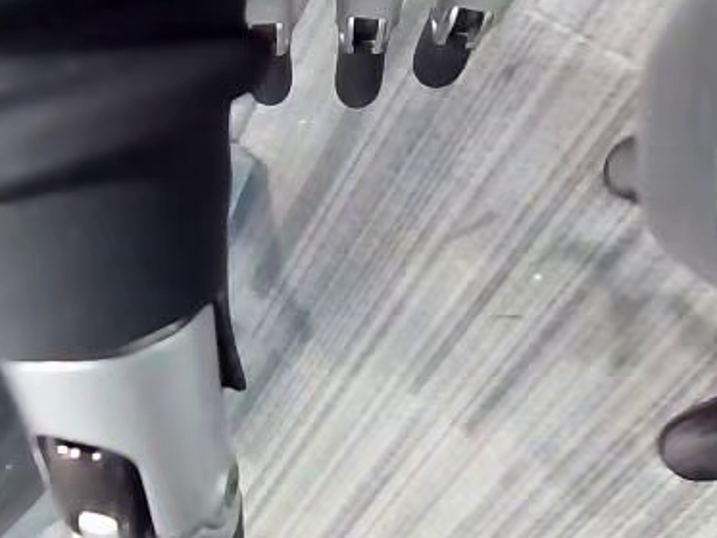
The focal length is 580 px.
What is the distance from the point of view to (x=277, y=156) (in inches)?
24.36

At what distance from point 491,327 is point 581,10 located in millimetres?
291

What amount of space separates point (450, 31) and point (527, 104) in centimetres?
39.2

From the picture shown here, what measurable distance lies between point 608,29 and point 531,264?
0.686 ft

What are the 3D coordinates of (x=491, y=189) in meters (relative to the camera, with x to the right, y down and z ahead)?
(0.121, -0.076, 0.566)

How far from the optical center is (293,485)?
0.681 meters

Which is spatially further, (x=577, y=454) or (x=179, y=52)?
(x=577, y=454)

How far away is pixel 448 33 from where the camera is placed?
0.181 metres

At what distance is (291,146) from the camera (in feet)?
2.010

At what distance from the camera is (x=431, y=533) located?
0.642 metres

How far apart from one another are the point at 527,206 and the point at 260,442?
39.6 centimetres

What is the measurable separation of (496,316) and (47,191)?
561 mm

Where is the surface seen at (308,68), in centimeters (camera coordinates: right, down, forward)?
(-5.3, -21.0, 59.2)

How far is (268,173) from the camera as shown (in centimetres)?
62.5

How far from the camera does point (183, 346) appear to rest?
6.5cm

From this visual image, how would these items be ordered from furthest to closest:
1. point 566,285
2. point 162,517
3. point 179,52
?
point 566,285, point 162,517, point 179,52

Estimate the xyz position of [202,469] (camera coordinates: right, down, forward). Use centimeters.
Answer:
(-2.1, 2.7, 7.6)

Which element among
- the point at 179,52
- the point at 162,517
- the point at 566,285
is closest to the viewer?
the point at 179,52

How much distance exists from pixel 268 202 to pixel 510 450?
13.82 inches

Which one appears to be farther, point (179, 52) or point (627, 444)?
point (627, 444)

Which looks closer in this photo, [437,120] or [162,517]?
[162,517]

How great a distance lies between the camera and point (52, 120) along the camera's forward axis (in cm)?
4.6

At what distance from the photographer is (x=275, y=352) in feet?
2.161
